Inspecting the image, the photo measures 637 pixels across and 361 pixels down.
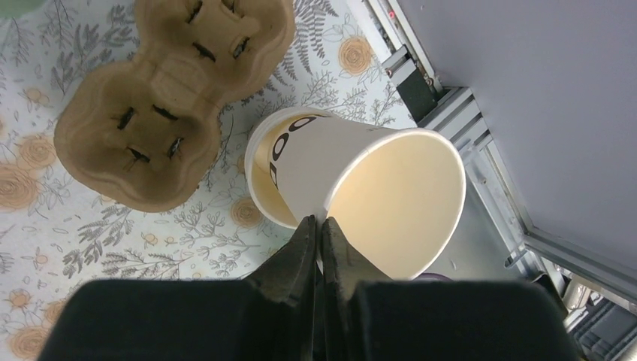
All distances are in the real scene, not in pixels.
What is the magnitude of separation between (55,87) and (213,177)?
6.27 inches

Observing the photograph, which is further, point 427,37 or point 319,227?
point 427,37

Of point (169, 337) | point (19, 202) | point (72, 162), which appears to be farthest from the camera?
point (19, 202)

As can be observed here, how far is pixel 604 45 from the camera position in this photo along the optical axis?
0.847 feet

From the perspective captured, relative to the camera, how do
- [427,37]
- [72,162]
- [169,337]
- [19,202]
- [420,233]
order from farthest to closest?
[427,37] > [19,202] > [72,162] > [420,233] > [169,337]

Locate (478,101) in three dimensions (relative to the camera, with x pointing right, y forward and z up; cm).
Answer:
(21.1, 43.6, 11.1)

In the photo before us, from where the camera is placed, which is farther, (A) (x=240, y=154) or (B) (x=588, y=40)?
(A) (x=240, y=154)

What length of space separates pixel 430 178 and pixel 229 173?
0.242 metres

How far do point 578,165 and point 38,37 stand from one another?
0.559 meters

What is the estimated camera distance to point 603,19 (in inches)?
9.65

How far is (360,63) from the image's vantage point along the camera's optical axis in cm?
37.2

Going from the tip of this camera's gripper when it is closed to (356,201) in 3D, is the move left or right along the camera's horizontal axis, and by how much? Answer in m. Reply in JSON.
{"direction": "right", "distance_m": 0.023}

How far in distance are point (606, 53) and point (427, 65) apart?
196mm

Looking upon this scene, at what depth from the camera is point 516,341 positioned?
2.9cm

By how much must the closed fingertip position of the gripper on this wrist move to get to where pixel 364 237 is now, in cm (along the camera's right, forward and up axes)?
(2.7, 4.7, -1.4)

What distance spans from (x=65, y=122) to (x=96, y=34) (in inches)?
4.19

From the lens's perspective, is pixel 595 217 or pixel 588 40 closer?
pixel 588 40

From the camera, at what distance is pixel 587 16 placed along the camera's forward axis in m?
0.252

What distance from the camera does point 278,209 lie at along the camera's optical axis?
0.733 ft

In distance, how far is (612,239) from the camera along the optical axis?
415 millimetres

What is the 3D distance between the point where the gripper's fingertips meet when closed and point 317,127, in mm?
63

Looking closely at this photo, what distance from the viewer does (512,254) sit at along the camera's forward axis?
21.54 inches

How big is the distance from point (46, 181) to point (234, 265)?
0.204m

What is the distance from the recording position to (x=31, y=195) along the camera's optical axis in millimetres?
304

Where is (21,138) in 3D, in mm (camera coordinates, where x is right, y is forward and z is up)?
(-271, 290, 41)

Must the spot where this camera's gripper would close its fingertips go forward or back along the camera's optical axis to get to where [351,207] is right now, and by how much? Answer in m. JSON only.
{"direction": "forward", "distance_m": 0.057}

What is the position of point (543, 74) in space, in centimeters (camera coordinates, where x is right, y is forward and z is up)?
(22.2, 32.2, 11.0)
